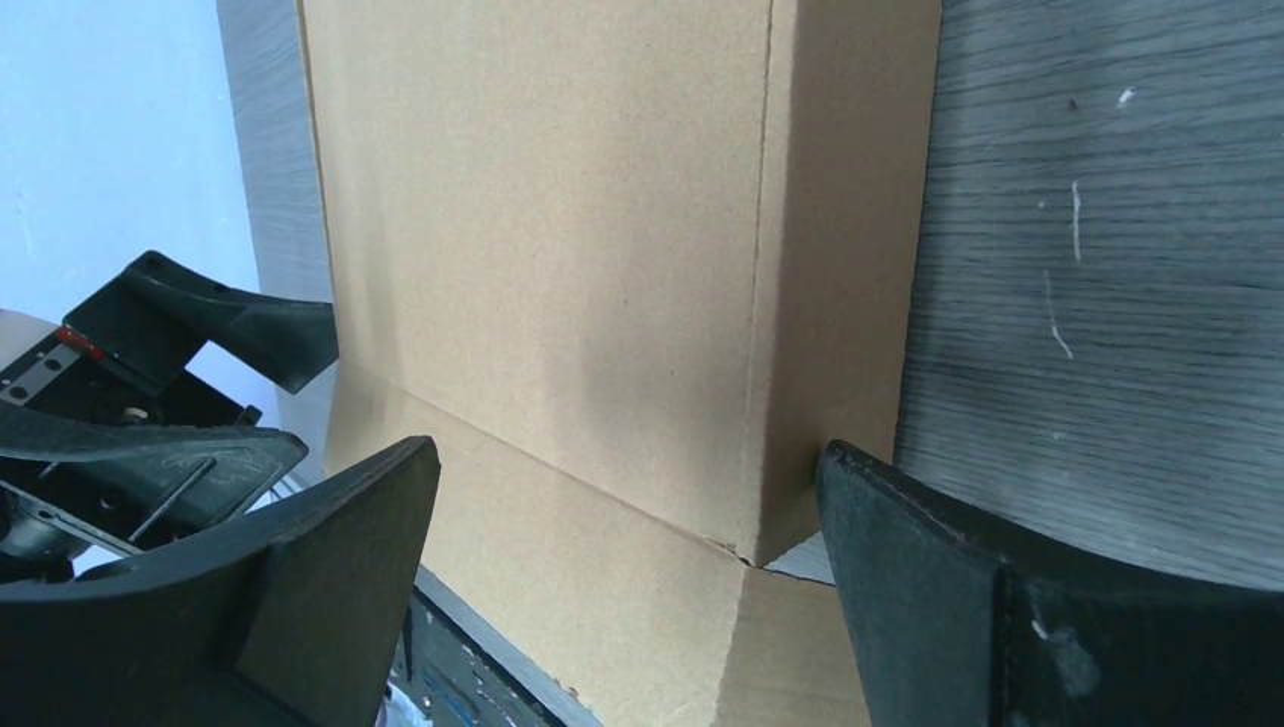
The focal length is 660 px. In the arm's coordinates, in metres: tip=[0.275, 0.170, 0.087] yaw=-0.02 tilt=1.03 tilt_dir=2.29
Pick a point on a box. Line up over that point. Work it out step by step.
Box: at (547, 199)
Where the gripper would land: (652, 442)
Offset right in the image ≈ -0.039 m
Offset up in the image ≈ 0.058 m
Image right, in the arm's axes = (cos(yaw), sin(yaw)) = (cos(-0.02), sin(-0.02)) = (1.000, -0.020)
Image up, in the arm's axes = (-sin(yaw), cos(yaw)) = (0.020, 1.000)
Move = offset right × image right + offset up × image up = -0.039 × (1.000, -0.020) + 0.058 × (0.020, 1.000) = (-0.038, 0.059) m
Goal = tip + move = (0.275, 0.170) + (-0.038, 0.059) = (0.237, 0.229) m
Length of the move = √((-0.038)² + 0.059²) = 0.070 m
Lined up to begin with (within 0.02 m)? 0.070 ≥ 0.02, so no
